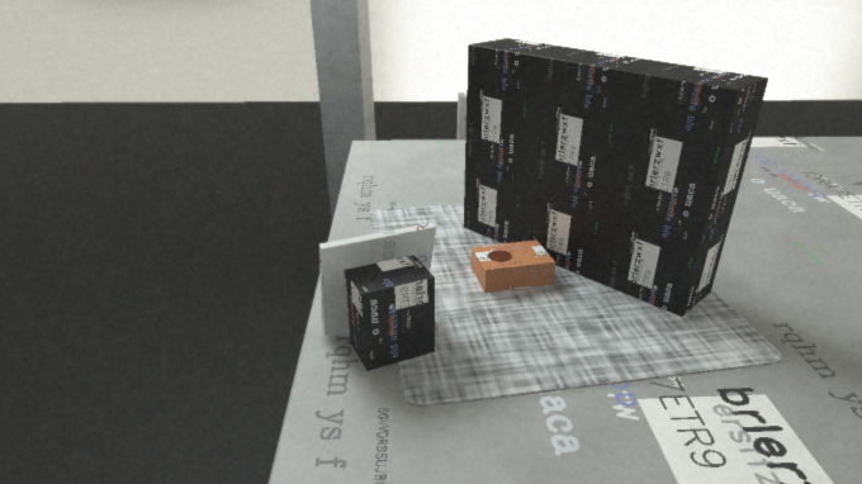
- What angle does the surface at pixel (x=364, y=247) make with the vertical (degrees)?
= 15
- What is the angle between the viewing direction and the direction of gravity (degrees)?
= 64
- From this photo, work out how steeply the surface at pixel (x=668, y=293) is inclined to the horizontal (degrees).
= 90
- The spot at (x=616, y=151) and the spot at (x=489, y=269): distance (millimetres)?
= 143
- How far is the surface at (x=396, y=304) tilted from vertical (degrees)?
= 0
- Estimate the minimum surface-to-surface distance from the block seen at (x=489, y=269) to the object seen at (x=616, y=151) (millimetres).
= 7
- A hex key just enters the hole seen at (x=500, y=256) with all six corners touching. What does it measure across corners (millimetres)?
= 23
